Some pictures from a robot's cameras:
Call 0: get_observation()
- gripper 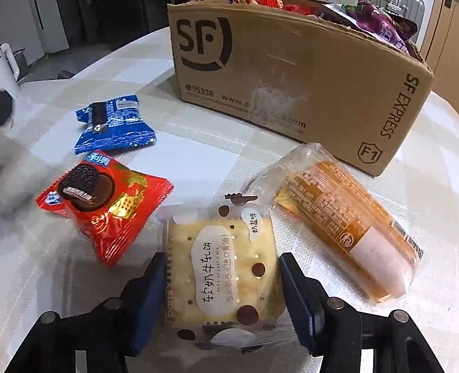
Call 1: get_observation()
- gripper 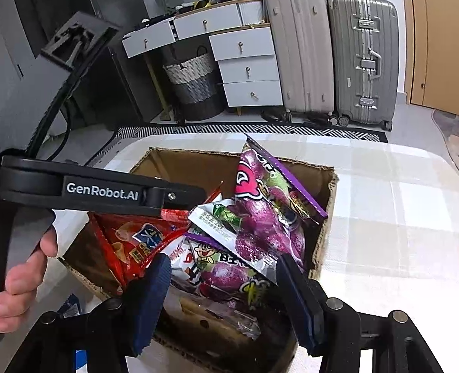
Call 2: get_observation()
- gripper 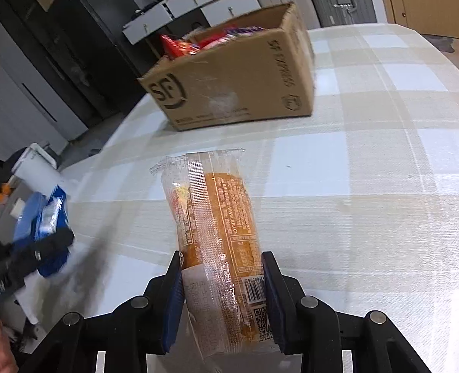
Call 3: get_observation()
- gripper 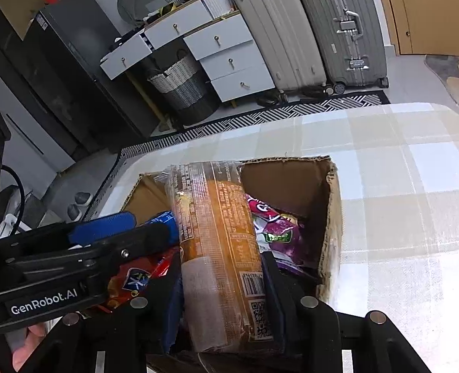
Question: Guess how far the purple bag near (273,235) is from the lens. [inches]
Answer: 7 inches.

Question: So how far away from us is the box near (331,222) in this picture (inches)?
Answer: 5 inches.

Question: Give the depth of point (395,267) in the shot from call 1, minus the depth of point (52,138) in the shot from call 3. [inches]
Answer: -84 inches.

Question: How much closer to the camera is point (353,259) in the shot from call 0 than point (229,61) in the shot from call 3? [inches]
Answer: 51 inches.

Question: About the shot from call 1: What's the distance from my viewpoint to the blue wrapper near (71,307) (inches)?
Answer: 9 inches.

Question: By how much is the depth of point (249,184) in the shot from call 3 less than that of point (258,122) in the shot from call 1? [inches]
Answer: 58 inches.

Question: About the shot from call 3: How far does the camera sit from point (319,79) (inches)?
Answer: 54 inches.

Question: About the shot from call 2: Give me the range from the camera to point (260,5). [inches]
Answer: 49 inches.

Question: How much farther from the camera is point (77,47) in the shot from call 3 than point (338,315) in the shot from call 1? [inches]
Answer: 50 inches.

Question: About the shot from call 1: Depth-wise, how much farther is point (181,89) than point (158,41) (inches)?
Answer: 11 inches.

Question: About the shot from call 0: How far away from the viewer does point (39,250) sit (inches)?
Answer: 5 inches.

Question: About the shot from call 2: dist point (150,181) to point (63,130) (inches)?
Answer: 142 inches.

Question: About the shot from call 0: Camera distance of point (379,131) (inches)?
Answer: 6 inches.

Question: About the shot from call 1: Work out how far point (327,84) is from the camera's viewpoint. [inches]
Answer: 52 inches.

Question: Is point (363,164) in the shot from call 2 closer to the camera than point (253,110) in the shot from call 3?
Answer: Yep.

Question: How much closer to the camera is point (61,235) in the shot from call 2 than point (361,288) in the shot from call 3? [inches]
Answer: 1 inch.

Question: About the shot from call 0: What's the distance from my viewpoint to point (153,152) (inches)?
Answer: 8 inches.

